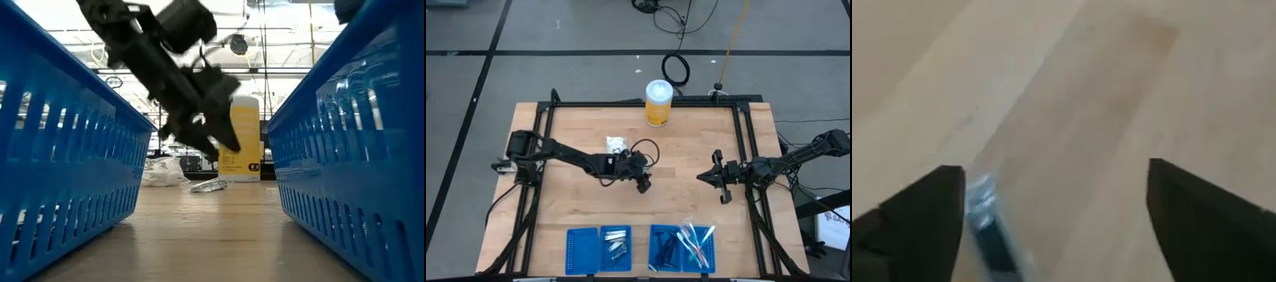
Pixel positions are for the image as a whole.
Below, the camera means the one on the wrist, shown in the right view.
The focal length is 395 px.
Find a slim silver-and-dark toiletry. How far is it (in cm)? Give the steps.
Position in the image: (992, 238)
Opposite edges: (979, 257), (1015, 245)
Size in pixels = √((1015 − 979)² + (257 − 245)²) = 38 px
Physical size ≈ 1.5 cm
Depth = focal length × physical size ÷ size in pixels = 395 × 1.5 ÷ 38 = 15.6 cm
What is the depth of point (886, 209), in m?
0.074
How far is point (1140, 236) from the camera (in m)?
0.164
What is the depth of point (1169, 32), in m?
0.215
